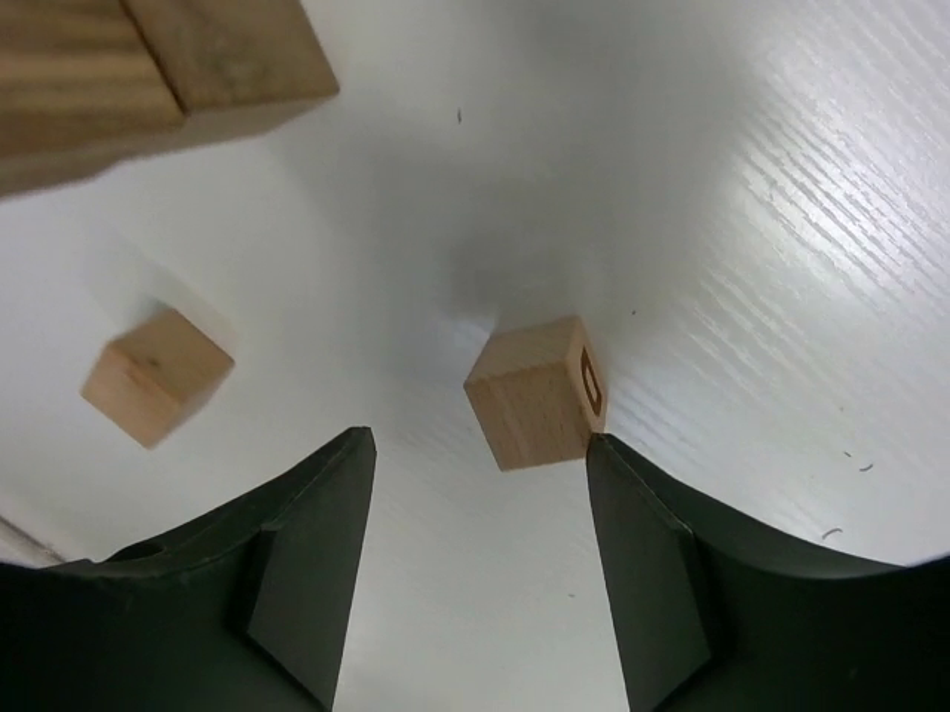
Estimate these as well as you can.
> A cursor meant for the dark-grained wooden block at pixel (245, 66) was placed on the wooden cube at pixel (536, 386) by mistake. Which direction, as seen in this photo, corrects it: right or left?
Left
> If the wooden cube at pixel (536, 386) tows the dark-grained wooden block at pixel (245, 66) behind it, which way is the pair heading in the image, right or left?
Right
